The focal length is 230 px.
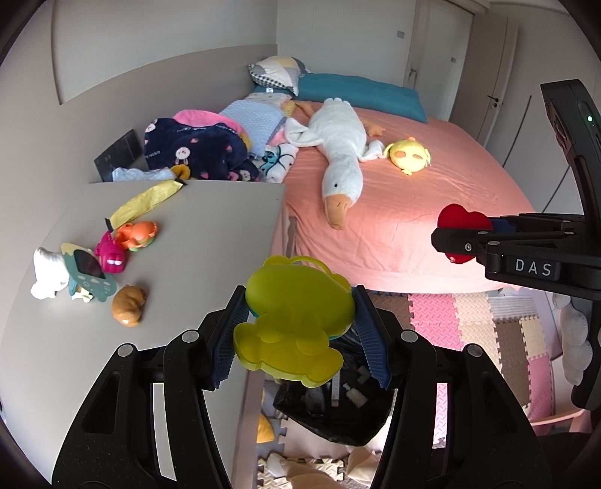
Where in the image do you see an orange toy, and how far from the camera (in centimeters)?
(136, 235), 23.8 centimeters

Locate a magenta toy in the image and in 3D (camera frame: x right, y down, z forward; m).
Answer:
(110, 258), at (-0.226, 0.022, 0.206)

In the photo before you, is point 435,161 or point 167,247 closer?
point 167,247

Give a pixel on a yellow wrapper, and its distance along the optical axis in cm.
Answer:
[148,202], 29.8 cm

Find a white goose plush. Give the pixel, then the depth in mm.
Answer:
(340, 150), 830 mm

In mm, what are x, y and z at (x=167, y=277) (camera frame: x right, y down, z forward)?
(-155, 44, 234)

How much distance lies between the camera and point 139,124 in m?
0.503

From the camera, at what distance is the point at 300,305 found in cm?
9.4

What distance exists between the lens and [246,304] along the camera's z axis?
0.105 metres

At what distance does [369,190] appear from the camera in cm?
82.2

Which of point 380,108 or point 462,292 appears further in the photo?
point 380,108

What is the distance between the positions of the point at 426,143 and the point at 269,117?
0.981m

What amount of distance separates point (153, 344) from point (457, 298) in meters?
1.326

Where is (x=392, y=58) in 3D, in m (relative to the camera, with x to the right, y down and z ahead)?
(1.072, -2.129, 1.964)

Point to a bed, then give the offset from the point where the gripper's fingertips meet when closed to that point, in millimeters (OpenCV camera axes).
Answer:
(431, 210), offset (498, -144, 654)

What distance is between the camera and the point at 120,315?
0.556 ft

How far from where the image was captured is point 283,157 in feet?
2.706

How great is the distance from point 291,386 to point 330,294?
698 millimetres

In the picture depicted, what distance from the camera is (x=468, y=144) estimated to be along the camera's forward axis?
4.433ft

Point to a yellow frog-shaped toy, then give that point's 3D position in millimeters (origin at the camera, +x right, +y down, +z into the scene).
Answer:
[291, 315], at (-4, 31, 92)

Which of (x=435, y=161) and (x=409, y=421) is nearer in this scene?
(x=409, y=421)

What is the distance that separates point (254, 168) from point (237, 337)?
1.967 feet

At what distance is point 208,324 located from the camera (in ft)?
0.275
